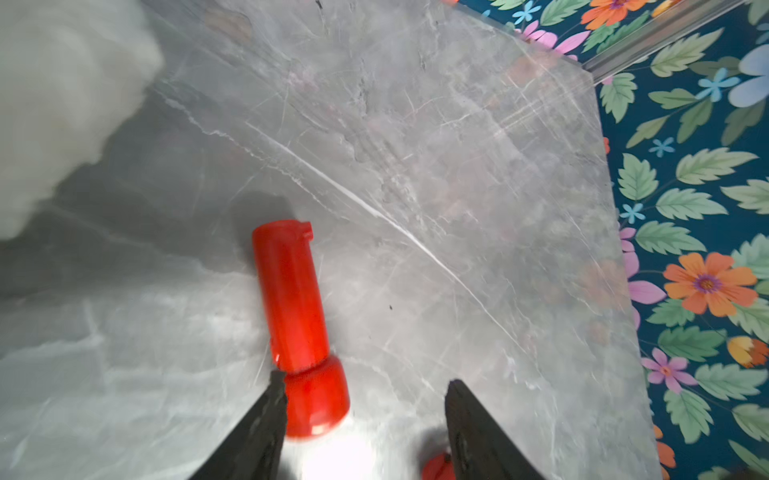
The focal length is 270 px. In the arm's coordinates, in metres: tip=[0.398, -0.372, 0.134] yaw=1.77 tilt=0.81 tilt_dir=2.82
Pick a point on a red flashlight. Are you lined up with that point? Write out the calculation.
Red flashlight: at (290, 299)
Going straight down, the gripper lands at: (315, 357)
Offset right in the picture ≈ -0.015 m
Offset up in the picture ≈ 0.032 m
Picture right, in the arm's axes = (cos(yaw), sin(yaw)) = (cos(1.77), sin(1.77)) = (-0.198, 0.980)
Picture up, in the arm's axes = (-sin(yaw), cos(yaw)) = (-0.980, -0.198)
Move = offset right × picture right + offset up × picture up = -0.015 × (-0.198, 0.980) + 0.032 × (-0.980, -0.198) = (-0.028, -0.021) m
Goal = tip + move = (0.398, -0.372) + (-0.028, -0.021) = (0.370, -0.393) m
Distance to move = √((-0.028)² + (-0.021)²) = 0.035 m
Lined up (within 0.02 m)? 0.035 ≥ 0.02, so no
